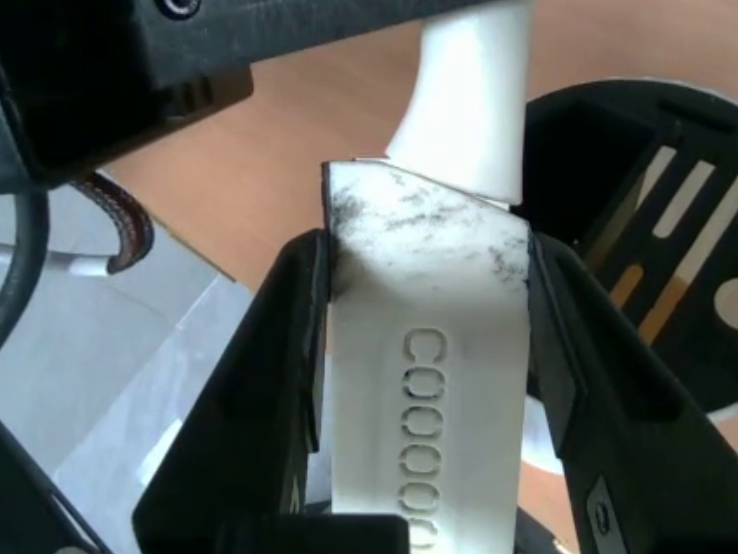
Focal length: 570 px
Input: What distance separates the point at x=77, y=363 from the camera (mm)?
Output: 1308 mm
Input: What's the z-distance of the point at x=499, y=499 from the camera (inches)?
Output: 5.3 in
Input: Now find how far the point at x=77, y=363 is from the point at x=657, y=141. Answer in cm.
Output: 135.8 cm
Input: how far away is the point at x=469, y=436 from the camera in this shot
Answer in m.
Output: 0.129 m
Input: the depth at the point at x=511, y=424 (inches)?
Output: 5.1 in
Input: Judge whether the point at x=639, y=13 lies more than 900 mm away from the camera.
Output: No
